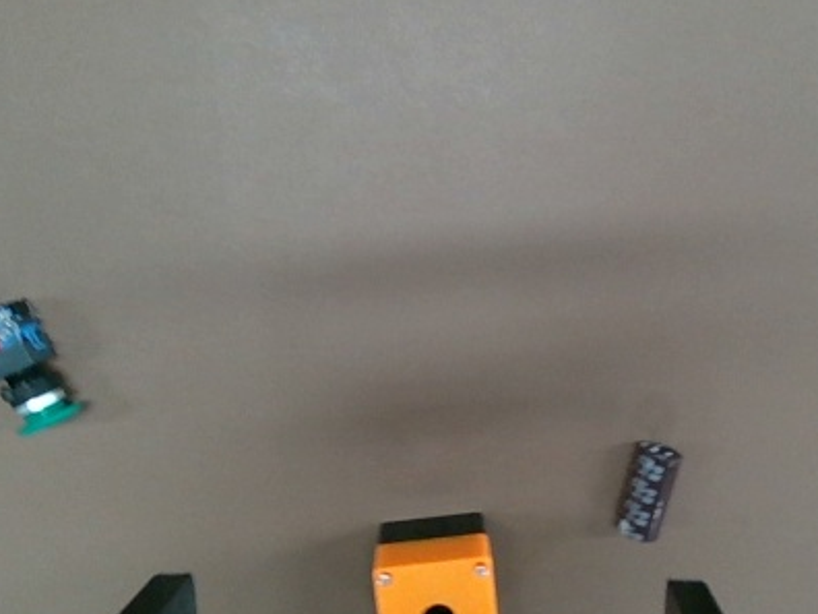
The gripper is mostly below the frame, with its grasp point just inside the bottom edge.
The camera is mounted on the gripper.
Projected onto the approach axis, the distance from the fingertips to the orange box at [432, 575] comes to 31.5 cm.
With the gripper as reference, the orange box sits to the left.
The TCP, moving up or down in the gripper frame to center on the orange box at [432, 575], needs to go 14.2 cm down.
